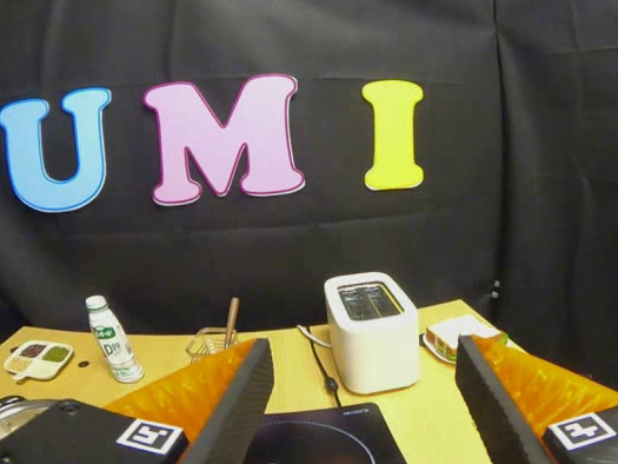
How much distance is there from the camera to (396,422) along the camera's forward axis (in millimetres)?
502

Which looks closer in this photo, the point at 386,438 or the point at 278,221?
the point at 386,438

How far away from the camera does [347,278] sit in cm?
72.4

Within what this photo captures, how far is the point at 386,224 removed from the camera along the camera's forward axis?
99.3 centimetres

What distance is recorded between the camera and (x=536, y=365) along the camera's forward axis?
0.340ft

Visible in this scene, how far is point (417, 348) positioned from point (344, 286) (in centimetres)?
20.2

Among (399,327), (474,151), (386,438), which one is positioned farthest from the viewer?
(474,151)

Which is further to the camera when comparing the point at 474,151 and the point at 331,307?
the point at 474,151

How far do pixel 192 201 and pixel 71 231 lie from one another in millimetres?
352

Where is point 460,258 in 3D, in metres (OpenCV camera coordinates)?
(0.446, 0.100, 1.065)

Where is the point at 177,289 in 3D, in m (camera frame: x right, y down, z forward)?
(-0.341, 0.175, 0.931)

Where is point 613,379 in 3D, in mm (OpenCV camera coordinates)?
(779, 507, 697)

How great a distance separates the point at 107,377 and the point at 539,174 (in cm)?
120.1

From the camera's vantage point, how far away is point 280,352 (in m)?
0.764

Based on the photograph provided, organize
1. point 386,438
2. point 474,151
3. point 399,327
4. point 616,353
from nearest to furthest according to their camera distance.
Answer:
point 386,438 < point 399,327 < point 616,353 < point 474,151

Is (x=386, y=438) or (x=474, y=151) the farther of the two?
(x=474, y=151)

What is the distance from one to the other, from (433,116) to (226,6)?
651mm

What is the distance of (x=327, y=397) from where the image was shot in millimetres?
599

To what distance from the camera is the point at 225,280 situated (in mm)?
948

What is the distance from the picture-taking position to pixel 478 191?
102.4 cm

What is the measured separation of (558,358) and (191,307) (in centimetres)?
104.2

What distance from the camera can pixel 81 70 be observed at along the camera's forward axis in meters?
0.736

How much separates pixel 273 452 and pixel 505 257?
94.3cm
